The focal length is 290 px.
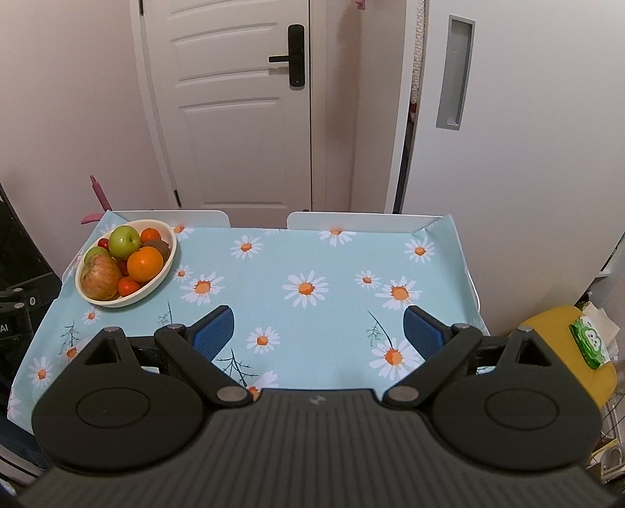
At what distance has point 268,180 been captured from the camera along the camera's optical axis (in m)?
1.456

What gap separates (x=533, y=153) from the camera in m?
0.453

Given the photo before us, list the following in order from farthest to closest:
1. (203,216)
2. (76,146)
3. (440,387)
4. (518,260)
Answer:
(76,146) → (518,260) → (203,216) → (440,387)

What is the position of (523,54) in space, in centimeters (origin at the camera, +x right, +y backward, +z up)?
(36.2, -32.9, 32.4)

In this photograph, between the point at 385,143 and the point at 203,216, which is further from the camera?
the point at 385,143

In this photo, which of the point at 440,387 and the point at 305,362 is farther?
the point at 305,362

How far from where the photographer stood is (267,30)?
3.176 ft

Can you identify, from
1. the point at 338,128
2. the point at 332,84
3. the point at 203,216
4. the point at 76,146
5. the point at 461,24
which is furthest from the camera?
the point at 338,128

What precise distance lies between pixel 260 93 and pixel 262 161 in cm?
34.4

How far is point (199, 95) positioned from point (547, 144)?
4.391 ft

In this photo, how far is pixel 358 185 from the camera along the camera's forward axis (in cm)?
116.5

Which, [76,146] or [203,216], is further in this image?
[76,146]

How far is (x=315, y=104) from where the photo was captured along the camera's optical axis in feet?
3.890

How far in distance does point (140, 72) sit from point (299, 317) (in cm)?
140.0

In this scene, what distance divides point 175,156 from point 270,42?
2.491 feet

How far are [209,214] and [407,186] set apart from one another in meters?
0.372

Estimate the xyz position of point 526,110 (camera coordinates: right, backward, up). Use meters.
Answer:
(0.395, -0.400, 0.243)

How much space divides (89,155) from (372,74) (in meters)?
1.066

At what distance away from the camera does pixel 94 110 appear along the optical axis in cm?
83.1

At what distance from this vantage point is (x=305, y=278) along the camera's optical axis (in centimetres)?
43.3

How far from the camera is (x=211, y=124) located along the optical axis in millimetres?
1257

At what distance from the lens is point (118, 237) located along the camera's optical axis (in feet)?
1.232

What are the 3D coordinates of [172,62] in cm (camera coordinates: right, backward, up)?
(-66.3, -104.5, 82.1)
